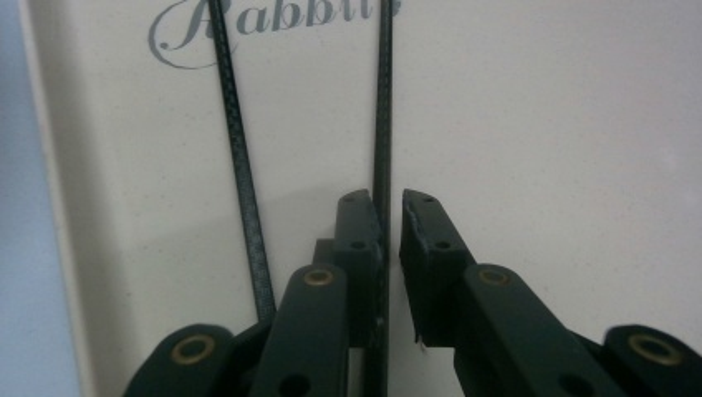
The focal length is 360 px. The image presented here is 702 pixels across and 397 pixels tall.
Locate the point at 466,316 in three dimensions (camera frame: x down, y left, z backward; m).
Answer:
(0.021, -0.021, -0.065)

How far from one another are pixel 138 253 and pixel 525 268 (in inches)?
4.80

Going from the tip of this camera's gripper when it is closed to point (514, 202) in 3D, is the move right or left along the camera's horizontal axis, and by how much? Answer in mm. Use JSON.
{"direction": "right", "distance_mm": 50}

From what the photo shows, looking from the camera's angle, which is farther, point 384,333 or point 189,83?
point 189,83

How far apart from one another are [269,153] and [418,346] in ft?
0.248

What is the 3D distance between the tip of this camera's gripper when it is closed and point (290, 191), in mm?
30

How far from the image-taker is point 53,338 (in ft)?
0.298

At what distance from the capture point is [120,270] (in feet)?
0.316

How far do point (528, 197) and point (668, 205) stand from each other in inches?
2.58

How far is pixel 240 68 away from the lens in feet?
0.408

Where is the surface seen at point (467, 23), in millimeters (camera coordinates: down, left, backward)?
(-76, -50, -155)

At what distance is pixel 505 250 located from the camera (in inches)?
4.87

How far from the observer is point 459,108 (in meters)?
0.139

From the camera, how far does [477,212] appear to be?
0.126 metres

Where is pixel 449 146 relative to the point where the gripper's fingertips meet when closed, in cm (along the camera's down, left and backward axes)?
(-2.7, -2.7, -1.9)

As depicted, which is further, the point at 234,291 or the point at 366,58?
the point at 366,58

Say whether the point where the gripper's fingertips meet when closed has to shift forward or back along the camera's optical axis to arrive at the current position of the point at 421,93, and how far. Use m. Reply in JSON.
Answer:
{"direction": "forward", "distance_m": 0.024}

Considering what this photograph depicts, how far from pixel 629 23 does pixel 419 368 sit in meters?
0.197

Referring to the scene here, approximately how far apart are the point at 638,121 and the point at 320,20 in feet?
0.475

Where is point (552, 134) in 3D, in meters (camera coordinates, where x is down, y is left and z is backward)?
(-0.026, -0.082, -0.145)

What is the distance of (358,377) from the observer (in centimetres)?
8.6

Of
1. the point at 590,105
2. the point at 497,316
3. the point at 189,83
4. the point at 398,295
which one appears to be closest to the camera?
the point at 497,316

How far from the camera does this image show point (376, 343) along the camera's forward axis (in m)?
0.096

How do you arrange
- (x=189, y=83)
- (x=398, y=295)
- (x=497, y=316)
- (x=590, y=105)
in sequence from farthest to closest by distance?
(x=590, y=105), (x=189, y=83), (x=398, y=295), (x=497, y=316)

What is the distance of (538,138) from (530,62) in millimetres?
38

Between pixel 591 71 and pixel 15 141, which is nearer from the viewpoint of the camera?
pixel 15 141

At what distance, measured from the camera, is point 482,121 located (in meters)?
0.139
